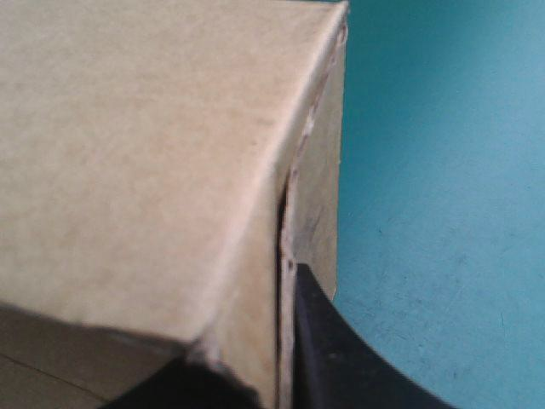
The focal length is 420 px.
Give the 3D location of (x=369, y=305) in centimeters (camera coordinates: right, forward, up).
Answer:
(5.7, 24.8, -7.1)

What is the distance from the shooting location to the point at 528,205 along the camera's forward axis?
0.267 metres

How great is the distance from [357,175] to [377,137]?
3.8 centimetres

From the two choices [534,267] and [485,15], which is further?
[485,15]

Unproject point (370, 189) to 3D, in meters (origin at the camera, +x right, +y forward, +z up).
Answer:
(0.067, 0.288, -0.003)

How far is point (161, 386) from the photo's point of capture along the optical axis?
0.209ft

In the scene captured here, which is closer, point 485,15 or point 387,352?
point 387,352

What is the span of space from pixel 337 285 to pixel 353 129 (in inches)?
4.84

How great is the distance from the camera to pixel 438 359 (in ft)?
0.740

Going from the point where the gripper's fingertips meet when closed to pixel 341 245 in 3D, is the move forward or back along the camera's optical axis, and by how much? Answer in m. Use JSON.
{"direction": "forward", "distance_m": 0.148}

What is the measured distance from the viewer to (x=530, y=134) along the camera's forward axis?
0.970 ft

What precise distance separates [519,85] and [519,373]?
211mm

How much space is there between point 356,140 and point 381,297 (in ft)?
0.391

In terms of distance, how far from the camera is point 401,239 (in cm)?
26.6

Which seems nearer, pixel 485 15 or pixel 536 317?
pixel 536 317

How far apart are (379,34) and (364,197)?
17.2cm

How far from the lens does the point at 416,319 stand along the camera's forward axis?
23.8cm

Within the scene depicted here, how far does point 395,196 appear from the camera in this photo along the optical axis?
28.3 centimetres

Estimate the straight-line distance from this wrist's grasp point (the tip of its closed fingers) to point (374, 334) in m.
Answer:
0.139

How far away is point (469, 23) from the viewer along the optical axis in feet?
1.211

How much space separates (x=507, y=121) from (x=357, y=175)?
116mm

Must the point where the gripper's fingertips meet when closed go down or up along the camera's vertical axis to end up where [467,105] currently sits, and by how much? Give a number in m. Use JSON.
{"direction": "up", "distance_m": 0.092}

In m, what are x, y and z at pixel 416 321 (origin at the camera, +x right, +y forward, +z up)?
(0.081, 0.238, -0.077)

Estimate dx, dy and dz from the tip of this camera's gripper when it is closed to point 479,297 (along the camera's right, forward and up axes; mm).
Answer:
(116, 117, -32)

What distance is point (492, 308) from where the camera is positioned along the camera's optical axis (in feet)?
0.773
